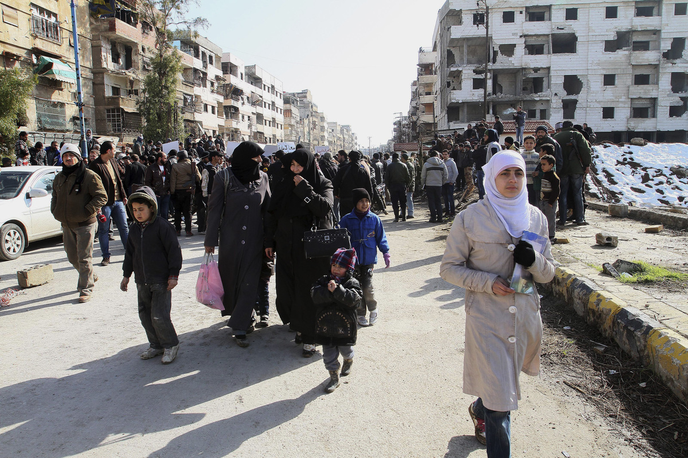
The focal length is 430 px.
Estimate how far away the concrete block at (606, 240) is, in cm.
682.8
